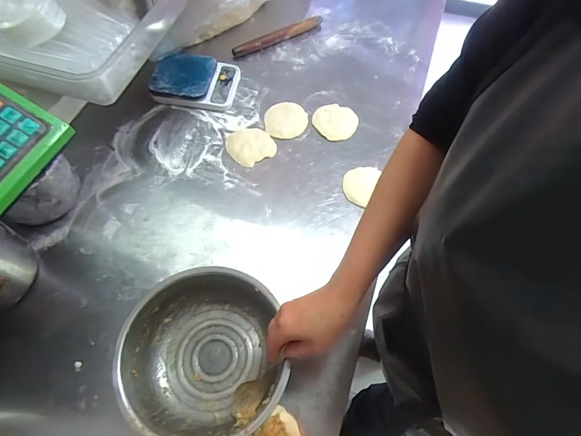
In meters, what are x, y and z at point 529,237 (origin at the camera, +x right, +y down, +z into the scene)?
(0.134, 0.011, 0.198)

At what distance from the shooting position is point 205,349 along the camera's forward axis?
1.843 feet

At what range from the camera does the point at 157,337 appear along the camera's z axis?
559 mm

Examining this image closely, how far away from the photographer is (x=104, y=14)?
19.23 inches

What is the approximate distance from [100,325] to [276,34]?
75.0cm

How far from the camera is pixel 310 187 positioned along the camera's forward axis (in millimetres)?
710

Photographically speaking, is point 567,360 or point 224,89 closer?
point 567,360

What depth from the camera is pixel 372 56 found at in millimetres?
875

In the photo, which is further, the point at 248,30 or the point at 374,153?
the point at 248,30

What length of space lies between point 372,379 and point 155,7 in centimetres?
125.5

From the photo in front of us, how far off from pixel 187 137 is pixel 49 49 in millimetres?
320

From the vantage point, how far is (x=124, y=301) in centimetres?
59.6

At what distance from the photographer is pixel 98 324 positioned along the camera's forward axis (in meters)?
0.579

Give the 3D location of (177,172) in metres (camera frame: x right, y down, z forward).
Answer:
(-0.227, -0.092, 0.722)

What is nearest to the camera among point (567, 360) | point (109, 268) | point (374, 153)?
point (567, 360)

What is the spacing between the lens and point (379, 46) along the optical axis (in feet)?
2.952

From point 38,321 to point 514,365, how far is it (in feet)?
2.188

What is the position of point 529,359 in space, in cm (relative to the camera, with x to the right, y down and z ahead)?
(13.5, 8.0, 19.7)

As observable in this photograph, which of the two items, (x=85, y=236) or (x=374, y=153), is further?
(x=374, y=153)

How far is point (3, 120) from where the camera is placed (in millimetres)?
386

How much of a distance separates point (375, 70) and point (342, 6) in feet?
0.803

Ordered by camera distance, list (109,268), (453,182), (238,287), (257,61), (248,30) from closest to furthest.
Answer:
(453,182), (238,287), (109,268), (257,61), (248,30)

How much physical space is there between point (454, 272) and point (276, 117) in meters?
0.604
